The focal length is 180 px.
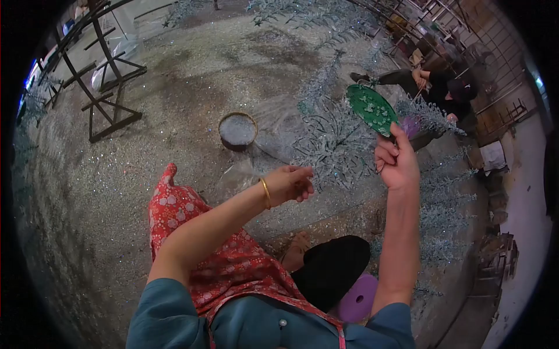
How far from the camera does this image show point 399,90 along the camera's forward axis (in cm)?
139.0

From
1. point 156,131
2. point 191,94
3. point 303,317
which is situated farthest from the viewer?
point 191,94

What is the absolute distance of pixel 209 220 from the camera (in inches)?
10.59

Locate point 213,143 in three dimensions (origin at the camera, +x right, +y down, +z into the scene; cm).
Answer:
(-34.7, -15.2, 80.8)

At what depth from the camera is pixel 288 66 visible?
1.10 metres

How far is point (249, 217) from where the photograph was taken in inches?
12.61

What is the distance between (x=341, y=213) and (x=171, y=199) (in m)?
0.81

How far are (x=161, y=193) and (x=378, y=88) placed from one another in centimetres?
172.1

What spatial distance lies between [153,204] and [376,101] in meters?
0.48

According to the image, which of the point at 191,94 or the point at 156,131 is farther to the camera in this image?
the point at 191,94

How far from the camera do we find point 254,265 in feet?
1.21

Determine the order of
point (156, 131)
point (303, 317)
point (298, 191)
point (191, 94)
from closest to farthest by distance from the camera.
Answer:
point (303, 317)
point (298, 191)
point (156, 131)
point (191, 94)

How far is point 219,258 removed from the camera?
367 millimetres

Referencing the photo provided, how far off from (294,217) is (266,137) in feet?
1.38

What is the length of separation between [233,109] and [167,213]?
739mm

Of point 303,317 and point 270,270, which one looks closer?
point 303,317

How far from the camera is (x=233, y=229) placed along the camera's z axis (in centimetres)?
30.5

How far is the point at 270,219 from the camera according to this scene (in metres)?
0.80

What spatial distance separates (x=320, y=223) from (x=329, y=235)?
3.13 inches

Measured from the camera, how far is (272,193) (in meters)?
0.31

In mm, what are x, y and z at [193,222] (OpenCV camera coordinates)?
(-151, 79, 262)

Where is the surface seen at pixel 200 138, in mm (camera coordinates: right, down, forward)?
(-416, -180, 797)

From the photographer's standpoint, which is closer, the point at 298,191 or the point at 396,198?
the point at 396,198
